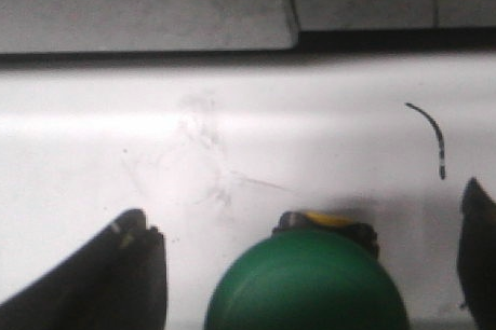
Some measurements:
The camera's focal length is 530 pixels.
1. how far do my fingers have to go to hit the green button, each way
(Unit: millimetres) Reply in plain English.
1 millimetre left, 1 millimetre down and 19 millimetres back to reach the green button.
